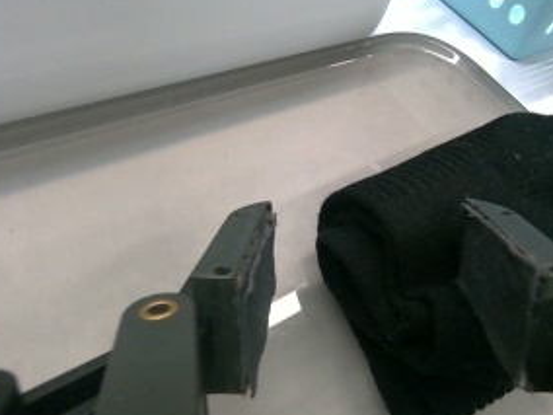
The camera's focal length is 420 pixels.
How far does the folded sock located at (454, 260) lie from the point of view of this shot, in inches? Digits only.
3.6
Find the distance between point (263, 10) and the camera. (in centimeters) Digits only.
15.9
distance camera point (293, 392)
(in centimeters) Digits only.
11.6
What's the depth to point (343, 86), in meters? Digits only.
0.190
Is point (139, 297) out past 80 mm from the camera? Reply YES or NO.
YES
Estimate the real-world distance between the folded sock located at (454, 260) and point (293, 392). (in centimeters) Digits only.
5.8
